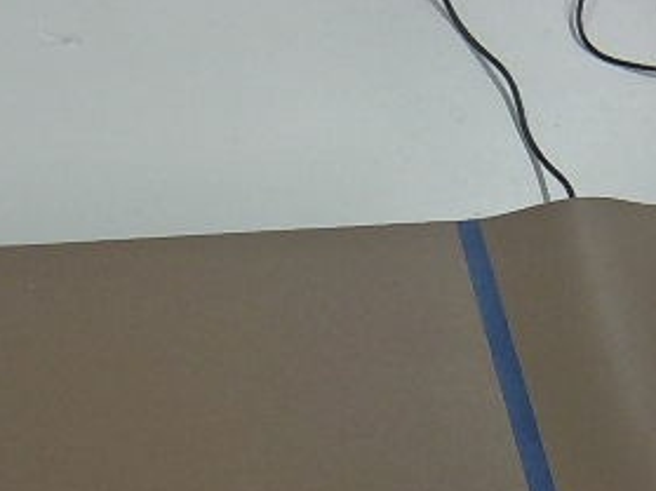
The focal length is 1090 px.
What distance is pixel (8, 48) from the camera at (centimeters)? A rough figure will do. roughly 61 centimeters
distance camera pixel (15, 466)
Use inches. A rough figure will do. roughly 15 inches
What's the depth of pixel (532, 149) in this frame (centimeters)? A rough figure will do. roughly 64 centimeters
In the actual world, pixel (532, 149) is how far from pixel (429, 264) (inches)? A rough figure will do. roughly 8 inches
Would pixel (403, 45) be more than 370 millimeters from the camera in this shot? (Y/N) Y
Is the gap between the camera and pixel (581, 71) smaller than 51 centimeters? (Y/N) N
